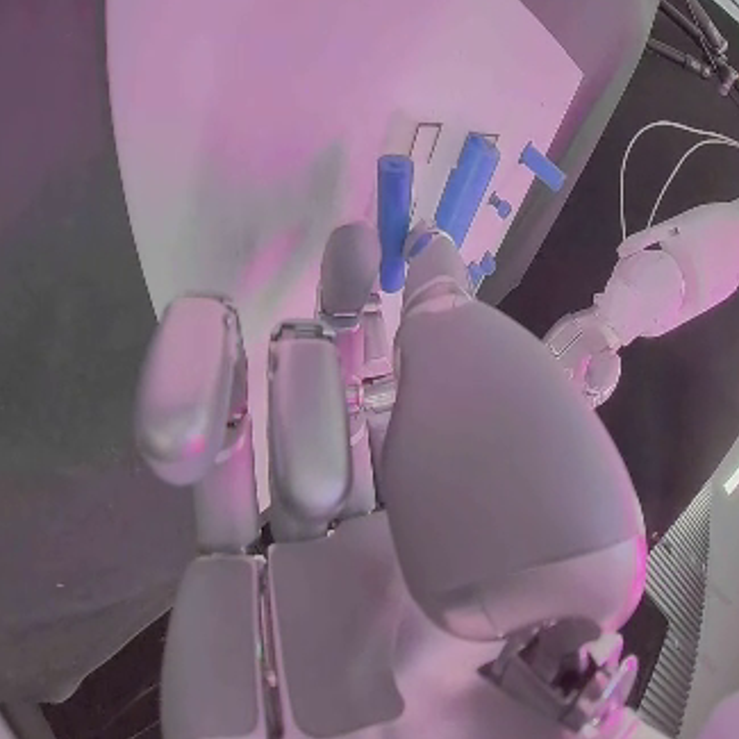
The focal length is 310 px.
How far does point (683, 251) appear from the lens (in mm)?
235

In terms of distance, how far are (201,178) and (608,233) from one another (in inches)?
30.11

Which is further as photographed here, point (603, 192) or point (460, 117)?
point (603, 192)

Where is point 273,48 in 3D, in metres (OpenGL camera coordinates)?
(-0.033, 0.076, -0.072)

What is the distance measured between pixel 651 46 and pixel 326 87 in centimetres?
78.9

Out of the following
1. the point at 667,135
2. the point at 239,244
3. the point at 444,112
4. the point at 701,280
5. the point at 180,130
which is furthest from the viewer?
the point at 667,135

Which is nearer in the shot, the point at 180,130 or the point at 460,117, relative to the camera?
the point at 180,130

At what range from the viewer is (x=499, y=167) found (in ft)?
0.712

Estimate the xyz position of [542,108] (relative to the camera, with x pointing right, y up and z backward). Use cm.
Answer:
(15.2, 19.0, -20.5)

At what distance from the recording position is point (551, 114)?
22.4 cm

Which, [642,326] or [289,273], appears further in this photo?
[642,326]

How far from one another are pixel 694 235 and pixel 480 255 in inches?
11.55

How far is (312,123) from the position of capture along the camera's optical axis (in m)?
0.099

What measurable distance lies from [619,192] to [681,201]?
0.486 ft

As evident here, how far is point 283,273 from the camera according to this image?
13.8 cm

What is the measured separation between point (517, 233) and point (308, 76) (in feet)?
1.479

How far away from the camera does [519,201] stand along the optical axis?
0.316 metres

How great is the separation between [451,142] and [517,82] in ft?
0.291

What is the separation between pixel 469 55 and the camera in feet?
0.391

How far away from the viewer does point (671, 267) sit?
24.6 centimetres

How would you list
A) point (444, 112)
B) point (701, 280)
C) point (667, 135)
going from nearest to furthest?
1. point (444, 112)
2. point (701, 280)
3. point (667, 135)

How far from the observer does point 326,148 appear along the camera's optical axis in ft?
0.361

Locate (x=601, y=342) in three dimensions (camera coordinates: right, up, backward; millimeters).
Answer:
(302, 22, -325)
